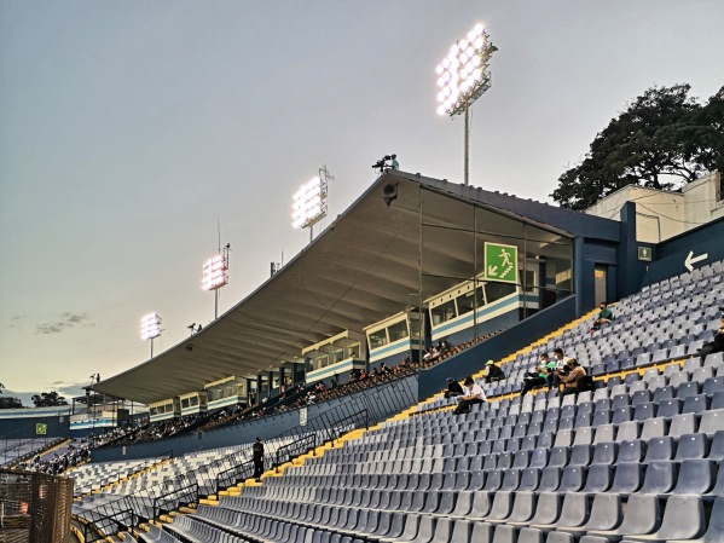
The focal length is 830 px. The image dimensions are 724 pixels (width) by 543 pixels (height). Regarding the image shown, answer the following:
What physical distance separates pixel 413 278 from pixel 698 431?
19024mm

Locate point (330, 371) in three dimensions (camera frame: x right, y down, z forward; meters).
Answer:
(-1.29, 4.12, 34.06)

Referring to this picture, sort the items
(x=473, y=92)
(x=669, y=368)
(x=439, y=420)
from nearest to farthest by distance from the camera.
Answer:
1. (x=669, y=368)
2. (x=439, y=420)
3. (x=473, y=92)

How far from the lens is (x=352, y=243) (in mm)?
23672

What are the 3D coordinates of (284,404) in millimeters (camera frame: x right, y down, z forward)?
(-3106, 5338, 33279)

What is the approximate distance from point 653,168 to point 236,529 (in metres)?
32.0

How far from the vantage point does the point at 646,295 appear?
708 inches

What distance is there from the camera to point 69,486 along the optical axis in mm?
9990

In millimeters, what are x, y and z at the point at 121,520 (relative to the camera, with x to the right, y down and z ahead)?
(-6093, 6307, 20995)

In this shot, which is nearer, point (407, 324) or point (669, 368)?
point (669, 368)

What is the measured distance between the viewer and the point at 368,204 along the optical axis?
20641 millimetres

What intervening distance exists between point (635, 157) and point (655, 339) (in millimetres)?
27090

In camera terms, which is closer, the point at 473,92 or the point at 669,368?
the point at 669,368

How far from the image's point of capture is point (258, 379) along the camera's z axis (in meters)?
44.8

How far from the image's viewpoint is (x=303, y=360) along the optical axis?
38.9m

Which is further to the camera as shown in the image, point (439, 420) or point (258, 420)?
point (258, 420)

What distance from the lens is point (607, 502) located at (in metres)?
5.79

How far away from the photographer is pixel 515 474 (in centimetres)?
795

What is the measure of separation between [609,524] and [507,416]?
5.42m

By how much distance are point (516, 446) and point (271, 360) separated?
105ft

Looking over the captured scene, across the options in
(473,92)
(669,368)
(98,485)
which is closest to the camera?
(669,368)

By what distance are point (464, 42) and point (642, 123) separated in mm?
19841

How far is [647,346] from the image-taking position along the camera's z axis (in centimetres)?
1282
